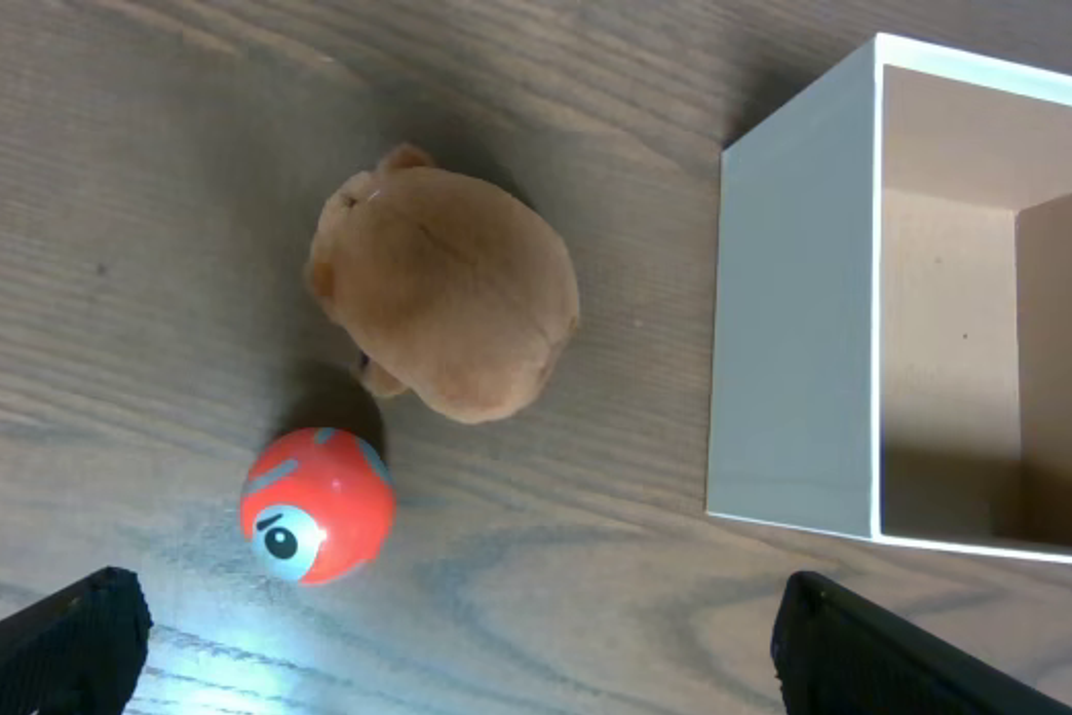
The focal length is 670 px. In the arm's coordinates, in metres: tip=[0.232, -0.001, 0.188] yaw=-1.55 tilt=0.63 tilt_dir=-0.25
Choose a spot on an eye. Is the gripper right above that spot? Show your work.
Eye: pixel (288, 533)
Where the gripper would land: (367, 523)
Gap right in the picture ≈ -0.027 m
Gap up in the picture ≈ -0.003 m
Picture right, in the arm's axes = (cos(yaw), sin(yaw)) = (cos(-1.55), sin(-1.55)) = (0.021, -1.000)
Picture up, in the arm's axes = (-sin(yaw), cos(yaw)) = (1.000, 0.021)
Move = gap right * picture right + gap up * picture up = -0.027 * (0.021, -1.000) + (-0.003) * (1.000, 0.021) = (-0.004, 0.027) m
Goal = tip + move = (0.232, -0.001) + (-0.004, 0.027) = (0.228, 0.026) m
Distance to move = sqrt((-0.004)^2 + 0.027^2) = 0.027 m
Lined up (within 0.02 m)? 0.027 >= 0.02, so no
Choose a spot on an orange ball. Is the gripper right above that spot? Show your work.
Orange ball: pixel (319, 500)
Where the gripper would land: (367, 523)
Gap right in the picture ≈ -0.017 m
Gap up in the picture ≈ 0.008 m
Picture right, in the arm's axes = (cos(yaw), sin(yaw)) = (cos(-1.55), sin(-1.55)) = (0.021, -1.000)
Picture up, in the arm's axes = (-sin(yaw), cos(yaw)) = (1.000, 0.021)
Move = gap right * picture right + gap up * picture up = -0.017 * (0.021, -1.000) + 0.008 * (1.000, 0.021) = (0.008, 0.017) m
Goal = tip + move = (0.232, -0.001) + (0.008, 0.017) = (0.240, 0.016) m
Distance to move = sqrt(0.008^2 + 0.017^2) = 0.019 m
Lined up (within 0.02 m)? 0.019 < 0.02, so yes
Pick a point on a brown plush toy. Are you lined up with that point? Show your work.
Brown plush toy: pixel (438, 274)
Where the gripper would land: (367, 523)
Gap right in the picture ≈ 0.020 m
Gap up in the picture ≈ 0.086 m
Picture right, in the arm's axes = (cos(yaw), sin(yaw)) = (cos(-1.55), sin(-1.55)) = (0.021, -1.000)
Picture up, in the arm's axes = (-sin(yaw), cos(yaw)) = (1.000, 0.021)
Move = gap right * picture right + gap up * picture up = 0.020 * (0.021, -1.000) + 0.086 * (1.000, 0.021) = (0.086, -0.018) m
Goal = tip + move = (0.232, -0.001) + (0.086, -0.018) = (0.318, -0.019) m
Distance to move = sqrt(0.086^2 + (-0.018)^2) = 0.088 m
Lined up (within 0.02 m)? 0.088 >= 0.02, so no
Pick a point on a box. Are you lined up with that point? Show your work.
Box: pixel (908, 399)
Where the gripper would land: (367, 523)
Gap right in the picture ≈ 0.282 m
Gap up in the picture ≈ 0.056 m
Picture right, in the arm's axes = (cos(yaw), sin(yaw)) = (cos(-1.55), sin(-1.55)) = (0.021, -1.000)
Picture up, in the arm's axes = (-sin(yaw), cos(yaw)) = (1.000, 0.021)
Move = gap right * picture right + gap up * picture up = 0.282 * (0.021, -1.000) + 0.056 * (1.000, 0.021) = (0.062, -0.281) m
Goal = tip + move = (0.232, -0.001) + (0.062, -0.281) = (0.294, -0.282) m
Distance to move = sqrt(0.062^2 + (-0.281)^2) = 0.288 m
Lined up (within 0.02 m)? 0.288 >= 0.02, so no
